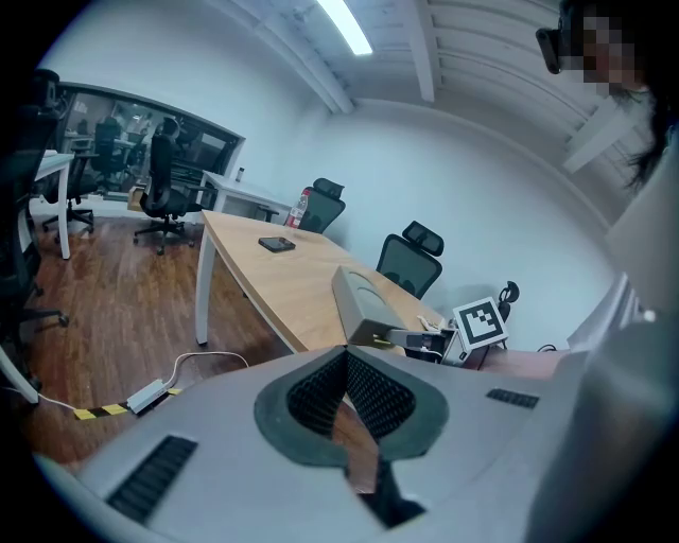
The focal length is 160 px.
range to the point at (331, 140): 196.6 centimeters.
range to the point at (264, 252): 45.7 centimeters.
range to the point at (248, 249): 42.2 centimeters.
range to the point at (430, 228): 149.9 centimeters.
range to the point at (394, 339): 27.1 centimeters.
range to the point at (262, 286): 31.7 centimeters.
